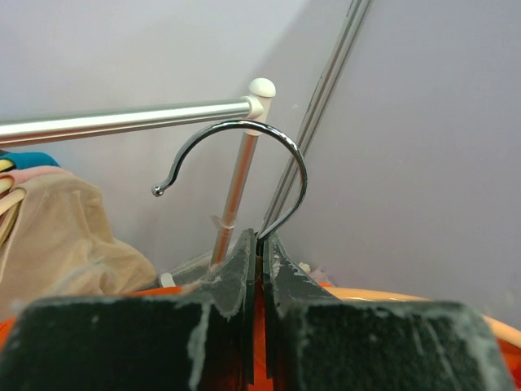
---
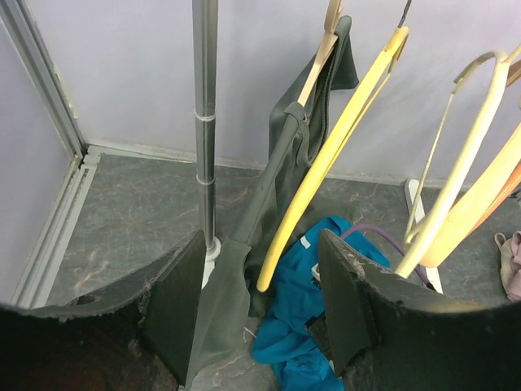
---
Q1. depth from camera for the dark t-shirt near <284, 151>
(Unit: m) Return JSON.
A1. {"answer_m": 0.250}

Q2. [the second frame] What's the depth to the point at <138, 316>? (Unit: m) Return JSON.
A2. {"answer_m": 0.070}

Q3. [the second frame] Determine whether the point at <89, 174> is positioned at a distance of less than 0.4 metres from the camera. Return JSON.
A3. {"answer": false}

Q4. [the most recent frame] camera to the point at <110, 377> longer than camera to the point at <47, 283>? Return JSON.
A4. {"answer": false}

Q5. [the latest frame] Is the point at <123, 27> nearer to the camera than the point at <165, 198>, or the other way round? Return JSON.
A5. {"answer": "point at <123, 27>"}

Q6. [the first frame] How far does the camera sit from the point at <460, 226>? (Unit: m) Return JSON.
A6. {"answer_m": 0.629}

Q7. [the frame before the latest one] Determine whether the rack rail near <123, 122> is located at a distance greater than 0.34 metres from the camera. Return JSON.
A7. {"answer": false}

